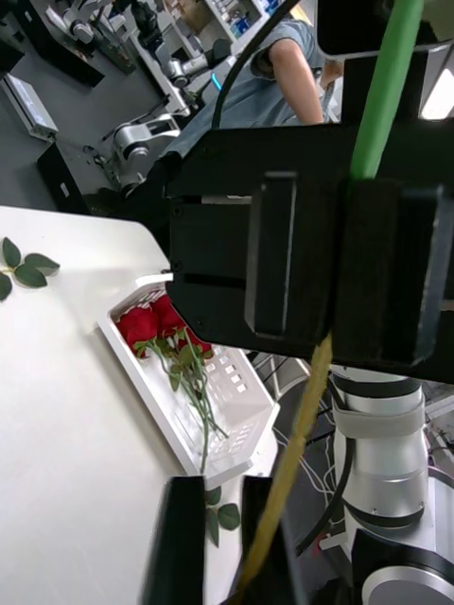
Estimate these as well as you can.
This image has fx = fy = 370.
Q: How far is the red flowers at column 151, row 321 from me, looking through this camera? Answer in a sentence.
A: The depth at the red flowers at column 151, row 321 is 66.1 centimeters.
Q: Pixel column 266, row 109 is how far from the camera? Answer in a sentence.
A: The estimated depth of pixel column 266, row 109 from the camera is 121.4 centimeters.
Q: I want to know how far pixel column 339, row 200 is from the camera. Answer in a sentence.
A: The range from the camera to pixel column 339, row 200 is 6.9 centimeters.
